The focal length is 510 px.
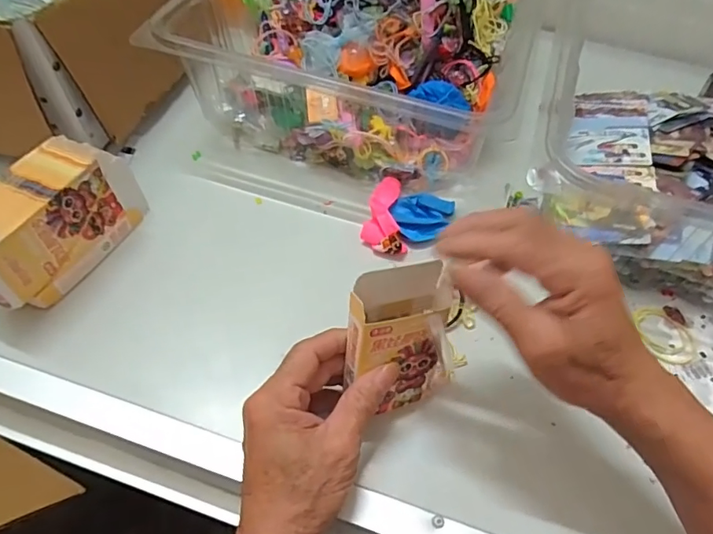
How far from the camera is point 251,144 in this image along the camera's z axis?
22.80 inches

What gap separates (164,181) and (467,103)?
1.056 ft

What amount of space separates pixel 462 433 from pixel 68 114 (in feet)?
1.530

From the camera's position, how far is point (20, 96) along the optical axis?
469 millimetres

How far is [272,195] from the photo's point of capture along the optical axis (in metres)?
0.534

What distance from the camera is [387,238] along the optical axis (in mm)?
474

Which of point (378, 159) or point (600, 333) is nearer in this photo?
point (600, 333)

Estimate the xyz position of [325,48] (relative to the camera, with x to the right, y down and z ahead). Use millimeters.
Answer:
(-31, -228, 533)

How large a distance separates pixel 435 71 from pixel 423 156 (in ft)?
0.331

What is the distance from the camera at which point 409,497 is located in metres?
0.360

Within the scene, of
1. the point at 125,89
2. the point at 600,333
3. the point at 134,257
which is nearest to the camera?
the point at 600,333

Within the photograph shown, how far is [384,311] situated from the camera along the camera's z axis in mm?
349

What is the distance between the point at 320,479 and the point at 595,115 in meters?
0.492

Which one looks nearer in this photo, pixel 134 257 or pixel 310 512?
pixel 310 512

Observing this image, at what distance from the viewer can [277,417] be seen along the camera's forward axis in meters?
0.305

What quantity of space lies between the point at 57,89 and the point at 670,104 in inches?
25.26

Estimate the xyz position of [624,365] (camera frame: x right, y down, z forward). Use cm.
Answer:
(14.2, 5.2, 26.0)

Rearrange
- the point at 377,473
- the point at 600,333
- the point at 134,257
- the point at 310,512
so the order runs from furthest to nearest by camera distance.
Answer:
the point at 134,257, the point at 377,473, the point at 310,512, the point at 600,333

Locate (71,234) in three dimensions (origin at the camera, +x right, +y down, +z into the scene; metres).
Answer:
(-0.231, -0.027, 0.433)

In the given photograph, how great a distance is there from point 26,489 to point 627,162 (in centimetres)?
57.8

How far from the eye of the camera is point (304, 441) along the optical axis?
30.9cm

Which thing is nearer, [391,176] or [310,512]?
[310,512]

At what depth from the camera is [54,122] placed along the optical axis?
50.5 centimetres
